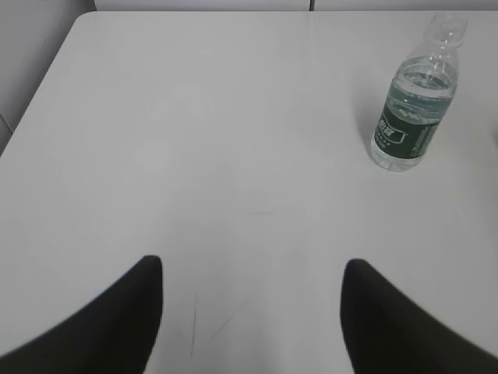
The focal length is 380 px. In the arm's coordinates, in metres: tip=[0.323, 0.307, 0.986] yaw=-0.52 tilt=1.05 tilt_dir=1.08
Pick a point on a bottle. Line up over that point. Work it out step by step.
Bottle: at (413, 104)
Going straight down, the gripper lands: below the image
Error right in the image ≈ 0.147 m
Error up in the image ≈ 0.242 m
Image right, in the arm's axes = (cos(yaw), sin(yaw)) = (cos(-0.52), sin(-0.52)) = (0.868, -0.497)
Image up, in the arm's axes = (-sin(yaw), cos(yaw)) = (0.497, 0.868)
Move = error right × image right + error up × image up = 0.147 × (0.868, -0.497) + 0.242 × (0.497, 0.868) = (0.248, 0.137) m
New position = tip + move = (0.323, 0.307) + (0.248, 0.137) = (0.571, 0.444) m
Length of the move = √(0.248² + 0.137²) = 0.283 m
Lined up before the move (within 0.02 m)? 0.283 ≥ 0.02, so no
